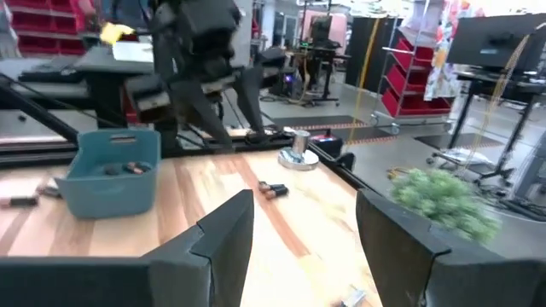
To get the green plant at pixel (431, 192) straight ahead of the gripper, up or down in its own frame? Go down.
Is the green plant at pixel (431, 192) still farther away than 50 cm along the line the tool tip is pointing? no
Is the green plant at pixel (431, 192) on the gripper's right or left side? From what I can see, right.
